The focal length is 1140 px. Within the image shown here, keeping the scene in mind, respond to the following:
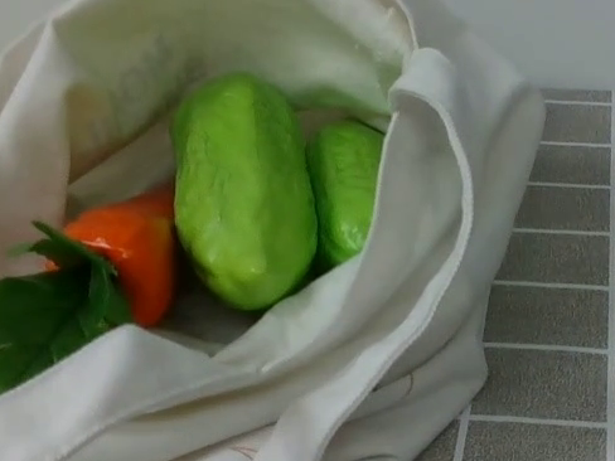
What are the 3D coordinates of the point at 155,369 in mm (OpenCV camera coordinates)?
(-39, 36, 304)

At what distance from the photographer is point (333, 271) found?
364mm

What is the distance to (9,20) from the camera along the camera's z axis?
61.9cm

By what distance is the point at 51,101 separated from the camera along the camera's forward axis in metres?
0.38

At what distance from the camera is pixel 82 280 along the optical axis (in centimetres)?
35.0

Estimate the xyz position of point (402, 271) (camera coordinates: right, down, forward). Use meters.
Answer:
(0.027, 0.012, 0.331)

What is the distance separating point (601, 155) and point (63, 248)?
273mm

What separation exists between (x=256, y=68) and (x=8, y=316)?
136 mm

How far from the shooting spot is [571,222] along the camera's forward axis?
47.4 centimetres

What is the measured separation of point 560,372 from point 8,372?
0.18 meters

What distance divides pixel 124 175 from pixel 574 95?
260mm

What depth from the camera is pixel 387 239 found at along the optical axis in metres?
0.33

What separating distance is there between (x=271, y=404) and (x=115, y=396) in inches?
2.18

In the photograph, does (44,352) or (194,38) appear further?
(194,38)

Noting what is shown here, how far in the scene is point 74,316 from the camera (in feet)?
1.12

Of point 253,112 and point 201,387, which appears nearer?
point 201,387

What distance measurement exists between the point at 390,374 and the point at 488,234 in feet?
0.17

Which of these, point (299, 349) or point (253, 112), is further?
point (253, 112)

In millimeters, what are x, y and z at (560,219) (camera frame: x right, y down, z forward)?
(107, -5, 476)

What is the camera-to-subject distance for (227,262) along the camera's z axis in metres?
0.36

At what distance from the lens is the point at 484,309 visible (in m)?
0.39
